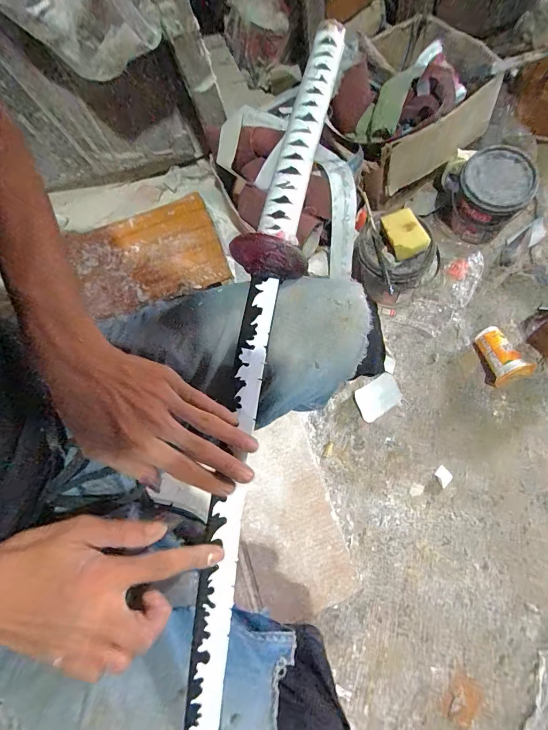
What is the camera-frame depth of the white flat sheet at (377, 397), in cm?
64.1
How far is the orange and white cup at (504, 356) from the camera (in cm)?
62.9
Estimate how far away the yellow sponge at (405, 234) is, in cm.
57.5
